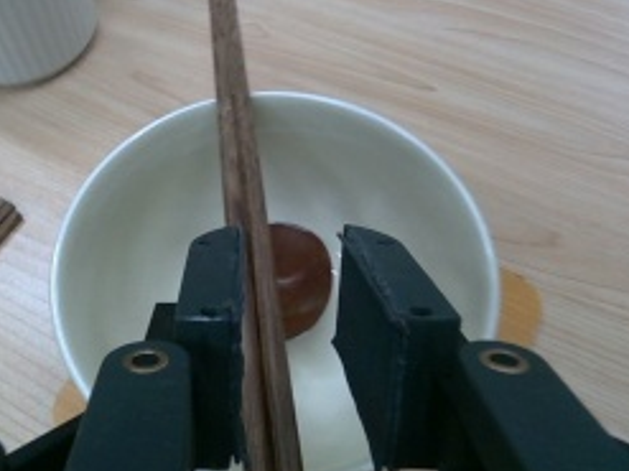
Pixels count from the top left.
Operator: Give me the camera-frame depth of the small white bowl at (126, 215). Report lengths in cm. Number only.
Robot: 17.3
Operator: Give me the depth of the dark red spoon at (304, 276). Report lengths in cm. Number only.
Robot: 19.2
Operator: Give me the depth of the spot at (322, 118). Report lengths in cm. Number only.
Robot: 18.4
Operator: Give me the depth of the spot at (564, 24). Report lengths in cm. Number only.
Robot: 31.4
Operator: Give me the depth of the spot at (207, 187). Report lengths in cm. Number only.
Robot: 19.5
